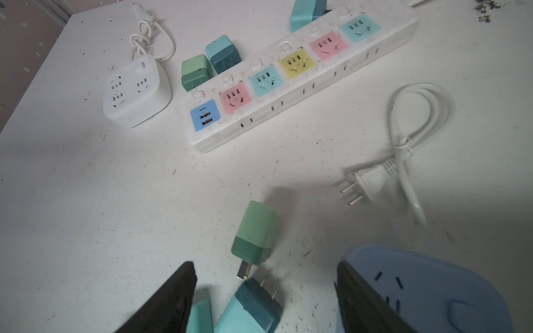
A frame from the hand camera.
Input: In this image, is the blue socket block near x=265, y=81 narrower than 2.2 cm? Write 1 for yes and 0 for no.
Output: 0
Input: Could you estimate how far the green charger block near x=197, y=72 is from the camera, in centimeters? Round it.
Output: 27 cm.
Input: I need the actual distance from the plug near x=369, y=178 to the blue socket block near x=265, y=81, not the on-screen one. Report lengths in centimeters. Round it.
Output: It comes to 15 cm.
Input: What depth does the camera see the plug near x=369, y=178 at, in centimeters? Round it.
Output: The plug near x=369, y=178 sits about 17 cm away.
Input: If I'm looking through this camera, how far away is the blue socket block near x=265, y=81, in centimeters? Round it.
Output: Looks like 23 cm.
